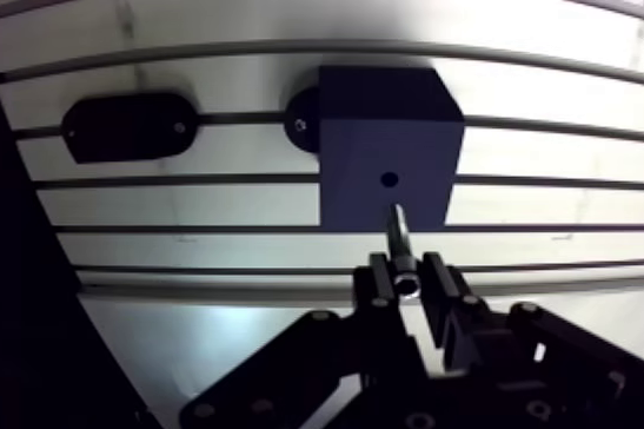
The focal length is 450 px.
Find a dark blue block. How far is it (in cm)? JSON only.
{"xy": [390, 147], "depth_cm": 22.8}
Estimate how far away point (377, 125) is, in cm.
21.9
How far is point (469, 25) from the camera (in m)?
0.25
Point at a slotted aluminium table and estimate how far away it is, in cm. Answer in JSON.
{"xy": [605, 165], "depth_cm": 31.6}
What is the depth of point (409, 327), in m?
0.43
